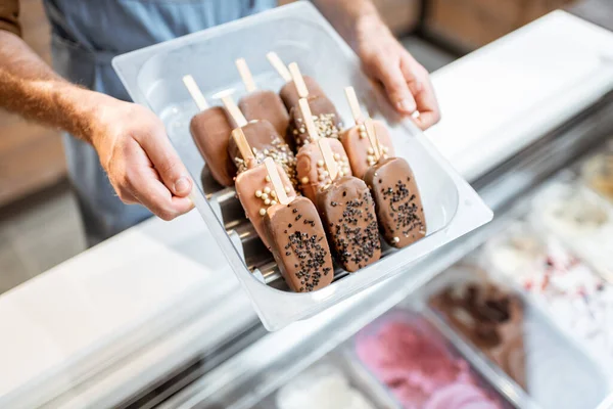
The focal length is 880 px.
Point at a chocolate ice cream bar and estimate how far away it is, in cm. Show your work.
Position in the image: (297, 240)
Edges: (268, 160), (316, 289)
Apparent size = sqrt((316 - 268)^2 + (289 - 160)^2) = 138 px
Real size: about 12.0 cm
Distance = focal length * real size / apparent size = 880 * 12.0 / 138 = 76.5 cm
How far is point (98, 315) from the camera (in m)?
0.779
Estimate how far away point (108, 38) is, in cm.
97.6
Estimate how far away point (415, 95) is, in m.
0.902
